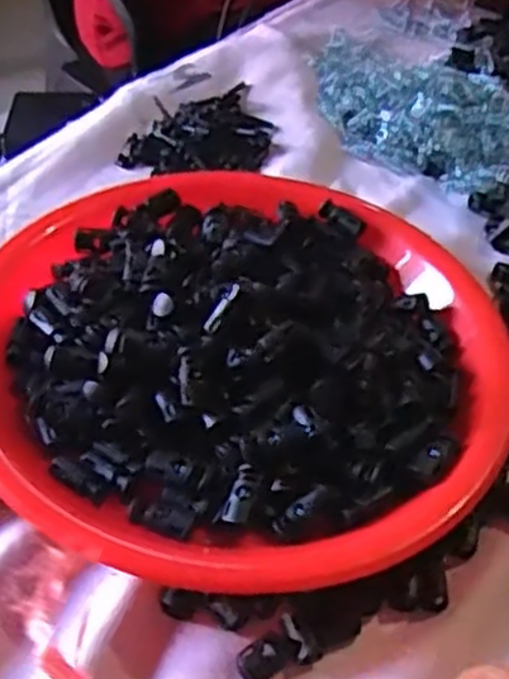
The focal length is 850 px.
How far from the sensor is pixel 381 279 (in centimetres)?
45.7

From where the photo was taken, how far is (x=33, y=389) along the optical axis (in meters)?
0.38

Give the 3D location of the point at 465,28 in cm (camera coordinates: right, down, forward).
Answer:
(15.1, -22.3, 63.3)

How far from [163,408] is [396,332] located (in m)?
0.12

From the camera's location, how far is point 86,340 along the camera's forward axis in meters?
0.40

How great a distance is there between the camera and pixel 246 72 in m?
0.58

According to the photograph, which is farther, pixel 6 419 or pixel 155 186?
pixel 155 186

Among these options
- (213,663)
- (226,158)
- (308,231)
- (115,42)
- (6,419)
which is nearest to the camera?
(213,663)

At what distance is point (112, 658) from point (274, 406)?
0.414 feet

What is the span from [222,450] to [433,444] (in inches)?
3.61

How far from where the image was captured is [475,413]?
38.9 centimetres

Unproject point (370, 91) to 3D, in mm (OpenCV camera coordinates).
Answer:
(75, -161, 567)

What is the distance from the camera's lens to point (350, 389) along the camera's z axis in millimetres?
377

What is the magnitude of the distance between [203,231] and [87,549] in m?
0.22

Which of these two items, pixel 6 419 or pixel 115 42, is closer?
pixel 6 419

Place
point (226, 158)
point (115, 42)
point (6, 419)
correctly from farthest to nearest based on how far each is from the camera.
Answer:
1. point (115, 42)
2. point (226, 158)
3. point (6, 419)

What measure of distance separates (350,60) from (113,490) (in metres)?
0.38

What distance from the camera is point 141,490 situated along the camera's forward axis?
1.157ft

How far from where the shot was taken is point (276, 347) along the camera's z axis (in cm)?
37.3

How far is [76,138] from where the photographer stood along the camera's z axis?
0.54 m

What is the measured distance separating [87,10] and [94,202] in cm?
42.3

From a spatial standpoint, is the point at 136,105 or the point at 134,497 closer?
the point at 134,497

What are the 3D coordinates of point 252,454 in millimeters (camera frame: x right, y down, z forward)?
(-1, 49, 359)
